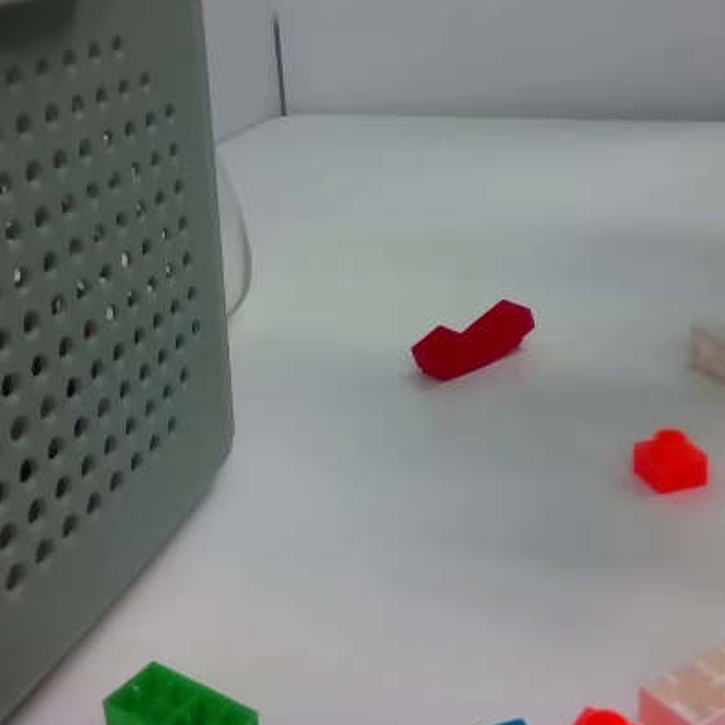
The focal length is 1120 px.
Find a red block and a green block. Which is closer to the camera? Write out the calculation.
Red block: pixel (668, 461), depth ≈ 32.9 cm
Green block: pixel (159, 698), depth ≈ 24.8 cm
Depths: 24.8 < 32.9
Closer: green block
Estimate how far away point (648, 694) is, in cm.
23.6
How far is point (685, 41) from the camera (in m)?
0.76
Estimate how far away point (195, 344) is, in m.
0.32
